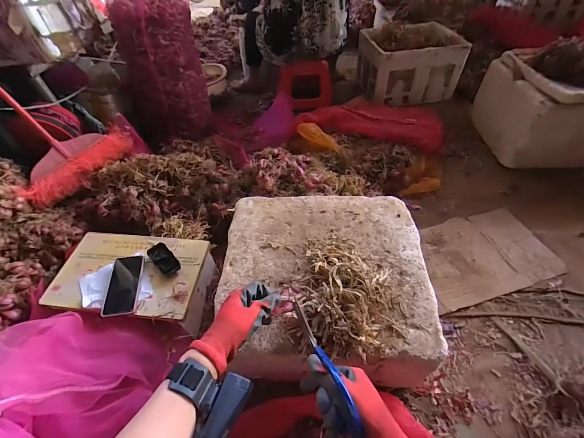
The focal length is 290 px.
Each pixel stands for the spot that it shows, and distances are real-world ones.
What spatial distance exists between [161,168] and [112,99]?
61.9cm

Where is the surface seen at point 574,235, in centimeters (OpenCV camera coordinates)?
(101.7, 6.1, 103.9)

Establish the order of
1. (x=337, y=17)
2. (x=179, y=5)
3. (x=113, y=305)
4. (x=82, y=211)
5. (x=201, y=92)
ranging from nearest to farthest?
(x=113, y=305), (x=82, y=211), (x=179, y=5), (x=337, y=17), (x=201, y=92)

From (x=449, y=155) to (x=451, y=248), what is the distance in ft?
1.563

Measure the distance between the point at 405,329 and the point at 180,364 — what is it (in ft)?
1.303

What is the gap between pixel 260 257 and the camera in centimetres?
64.2

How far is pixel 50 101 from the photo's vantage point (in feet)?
3.669

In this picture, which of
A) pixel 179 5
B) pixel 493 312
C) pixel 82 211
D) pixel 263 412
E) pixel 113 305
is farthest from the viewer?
pixel 179 5

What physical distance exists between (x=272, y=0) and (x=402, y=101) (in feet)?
2.832

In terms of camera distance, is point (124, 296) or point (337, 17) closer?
point (124, 296)

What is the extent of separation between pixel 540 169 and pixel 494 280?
0.642 m

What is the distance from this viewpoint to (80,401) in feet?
2.010

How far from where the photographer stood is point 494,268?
3.132 ft

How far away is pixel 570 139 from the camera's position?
3.443 feet

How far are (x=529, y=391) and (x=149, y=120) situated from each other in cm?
173.9

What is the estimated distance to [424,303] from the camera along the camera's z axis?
56.5 centimetres

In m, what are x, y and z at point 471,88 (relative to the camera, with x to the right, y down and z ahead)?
(1.030, -0.746, 1.656)

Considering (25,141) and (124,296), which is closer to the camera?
(124,296)

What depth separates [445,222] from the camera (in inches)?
42.90

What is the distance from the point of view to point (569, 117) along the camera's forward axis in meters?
1.042

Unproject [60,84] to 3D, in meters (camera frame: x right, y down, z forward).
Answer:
(-1.011, -0.586, 1.257)

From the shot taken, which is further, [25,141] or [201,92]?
[201,92]

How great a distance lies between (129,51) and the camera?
4.059ft
